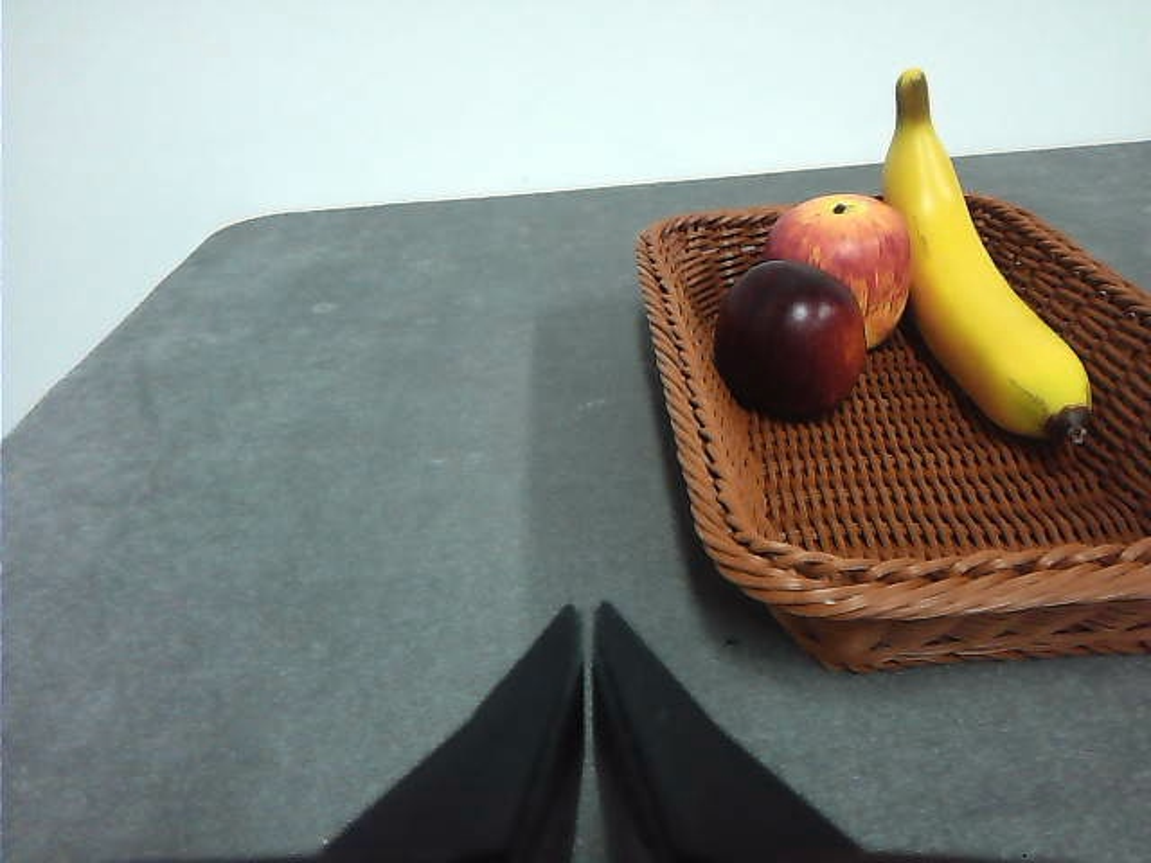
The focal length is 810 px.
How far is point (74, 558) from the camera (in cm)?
33.0
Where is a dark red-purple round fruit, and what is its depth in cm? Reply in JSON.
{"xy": [790, 337], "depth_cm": 32.8}
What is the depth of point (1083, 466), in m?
0.316
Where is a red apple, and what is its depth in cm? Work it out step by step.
Location: (847, 254)
Edge pixels: (798, 204), (908, 300)
Apparent size = √((908 - 798)² + (300 - 204)²) = 146 px
True size ≈ 6.8 cm
Distance = focal length × true size / apparent size = 810 × 6.8 / 146 = 37.7 cm
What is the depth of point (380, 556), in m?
0.318
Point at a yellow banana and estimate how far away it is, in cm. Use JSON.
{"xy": [972, 295], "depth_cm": 35.5}
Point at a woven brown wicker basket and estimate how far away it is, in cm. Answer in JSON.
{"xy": [900, 540], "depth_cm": 29.1}
